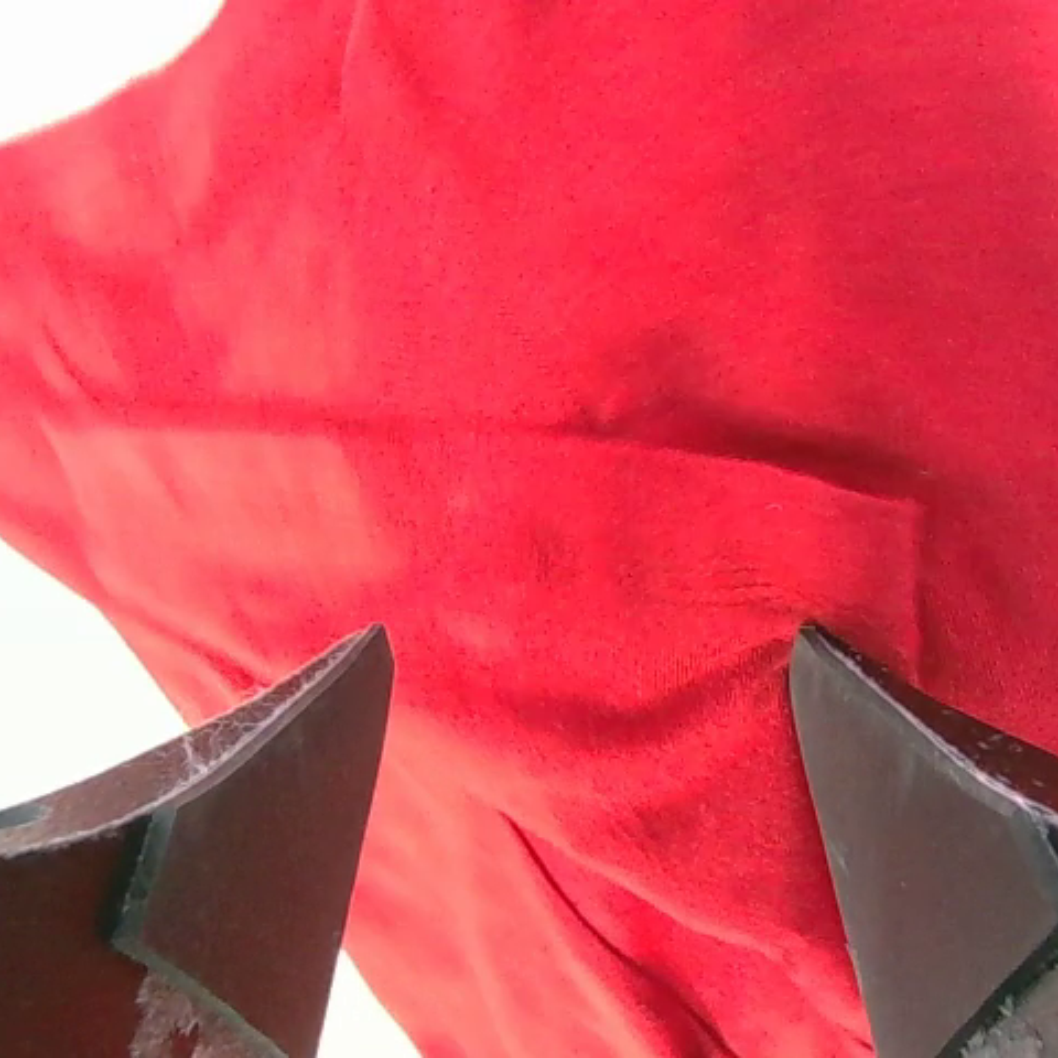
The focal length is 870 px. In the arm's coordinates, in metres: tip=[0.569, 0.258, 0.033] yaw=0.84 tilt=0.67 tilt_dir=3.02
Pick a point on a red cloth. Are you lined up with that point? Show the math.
Red cloth: at (594, 347)
Spot straight below the gripper: (605, 637)
Offset right in the image ≈ -0.005 m
Offset up in the image ≈ 0.051 m
Image right, in the arm's axes = (cos(yaw), sin(yaw)) = (cos(0.84), sin(0.84)) = (0.667, 0.745)
Image up, in the arm's axes = (-sin(yaw), cos(yaw)) = (-0.745, 0.667)
Move = offset right × image right + offset up × image up = -0.005 × (0.667, 0.745) + 0.051 × (-0.745, 0.667) = (-0.041, 0.030) m
Goal = tip + move = (0.569, 0.258) + (-0.041, 0.030) = (0.528, 0.288) m
Distance to move = √((-0.041)² + 0.030²) = 0.051 m
Lined up (within 0.02 m)? 0.051 ≥ 0.02, so no
